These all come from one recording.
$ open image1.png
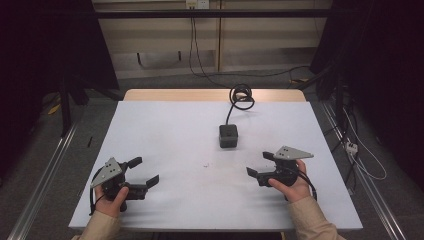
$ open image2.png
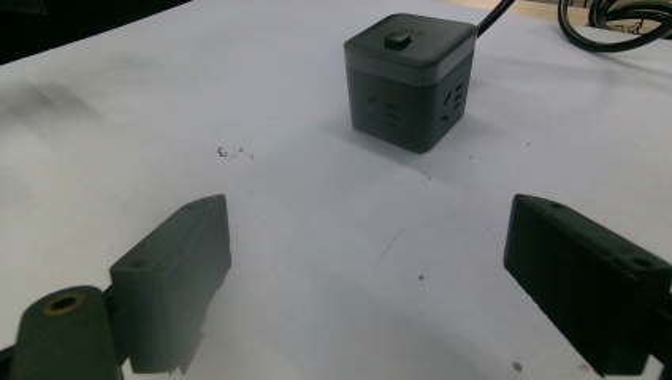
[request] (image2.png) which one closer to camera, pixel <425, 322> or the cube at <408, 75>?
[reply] Pixel <425, 322>
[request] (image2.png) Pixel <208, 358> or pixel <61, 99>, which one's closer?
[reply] Pixel <208, 358>
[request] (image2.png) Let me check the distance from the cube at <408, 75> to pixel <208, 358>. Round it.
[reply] Approximately 16 centimetres
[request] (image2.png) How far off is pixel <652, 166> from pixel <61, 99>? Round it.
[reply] Approximately 45 centimetres
